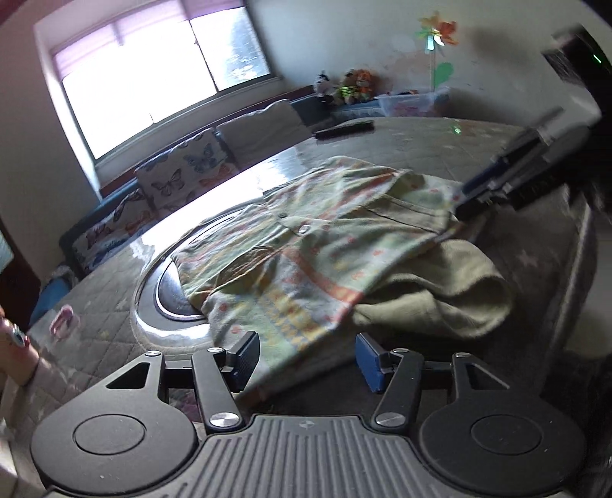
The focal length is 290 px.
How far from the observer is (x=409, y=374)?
8.2cm

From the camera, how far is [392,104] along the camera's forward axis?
1.489 metres

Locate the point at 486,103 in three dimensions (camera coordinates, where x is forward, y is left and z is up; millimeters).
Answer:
(1206, -1035, 964)

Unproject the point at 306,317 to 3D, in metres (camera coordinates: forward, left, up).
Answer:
(0.198, 0.001, -0.034)

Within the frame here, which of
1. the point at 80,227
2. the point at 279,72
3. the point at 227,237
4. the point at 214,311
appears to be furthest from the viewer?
the point at 279,72

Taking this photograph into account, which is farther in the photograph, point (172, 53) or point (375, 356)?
point (172, 53)

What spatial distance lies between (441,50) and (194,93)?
222.4cm

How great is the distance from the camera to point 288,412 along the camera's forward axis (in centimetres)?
16.0

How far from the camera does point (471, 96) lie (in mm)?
1250

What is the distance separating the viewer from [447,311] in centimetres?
15.1

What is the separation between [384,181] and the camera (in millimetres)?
353

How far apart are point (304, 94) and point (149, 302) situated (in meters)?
2.538

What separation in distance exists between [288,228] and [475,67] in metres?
1.649

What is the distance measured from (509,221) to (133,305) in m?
0.459

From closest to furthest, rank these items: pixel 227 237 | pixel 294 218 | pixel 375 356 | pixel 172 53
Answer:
pixel 375 356, pixel 294 218, pixel 227 237, pixel 172 53

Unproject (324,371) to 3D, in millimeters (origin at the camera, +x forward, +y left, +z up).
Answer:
(174, -10, -65)

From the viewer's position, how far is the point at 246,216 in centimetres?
42.9

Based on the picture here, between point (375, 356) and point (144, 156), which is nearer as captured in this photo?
point (375, 356)

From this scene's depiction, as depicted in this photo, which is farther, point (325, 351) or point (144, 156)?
point (144, 156)

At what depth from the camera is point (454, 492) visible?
0.116 ft

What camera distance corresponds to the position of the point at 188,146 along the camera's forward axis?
1.597 meters

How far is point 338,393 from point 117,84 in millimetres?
2974

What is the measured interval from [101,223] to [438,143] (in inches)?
72.03
